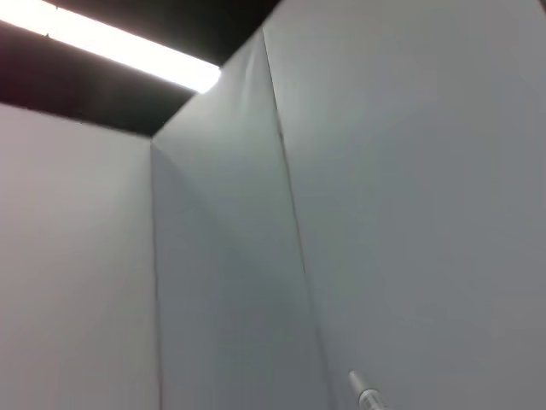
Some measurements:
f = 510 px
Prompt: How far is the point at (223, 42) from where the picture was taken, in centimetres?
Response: approx. 328.9 centimetres

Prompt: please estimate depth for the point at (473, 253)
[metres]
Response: approx. 0.521 metres

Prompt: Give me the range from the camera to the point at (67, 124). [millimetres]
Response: approx. 1118 millimetres

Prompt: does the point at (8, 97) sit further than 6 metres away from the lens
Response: nope

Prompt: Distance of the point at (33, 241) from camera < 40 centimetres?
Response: nope

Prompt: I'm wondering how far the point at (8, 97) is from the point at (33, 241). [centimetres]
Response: approx. 248.4 centimetres

